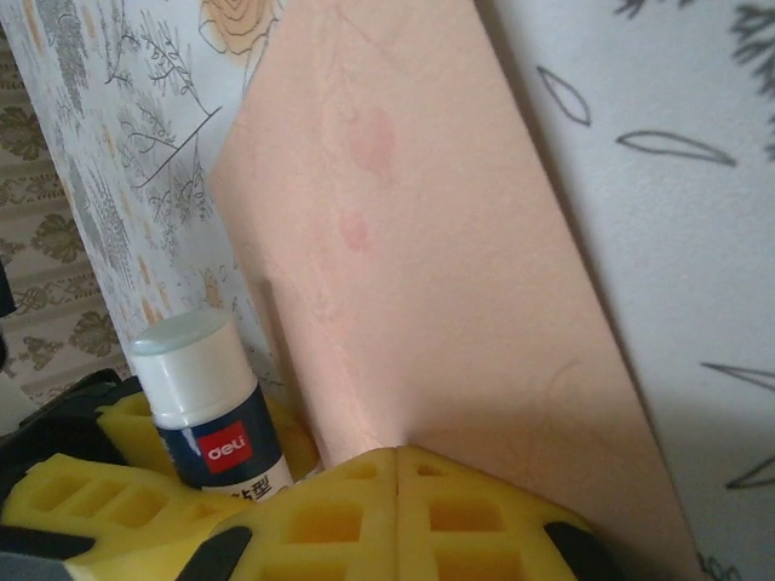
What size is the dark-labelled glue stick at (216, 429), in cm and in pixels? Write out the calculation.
Physical size ≈ 4.6 cm
Edge pixels: (173, 317), (243, 497)
Size in the image = √((243 − 173)² + (497 − 317)²) = 193 px
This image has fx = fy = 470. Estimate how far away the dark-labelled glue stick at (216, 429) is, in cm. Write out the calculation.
Distance = focal length × physical size / size in the image = 470 × 4.6 / 193 = 11.2 cm
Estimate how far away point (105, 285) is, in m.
0.530
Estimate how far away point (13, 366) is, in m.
0.624
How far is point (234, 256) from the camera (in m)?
0.145
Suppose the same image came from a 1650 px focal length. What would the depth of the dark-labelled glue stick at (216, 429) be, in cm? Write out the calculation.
Distance = focal length × physical size / size in the image = 1650 × 4.6 / 193 = 39.3 cm
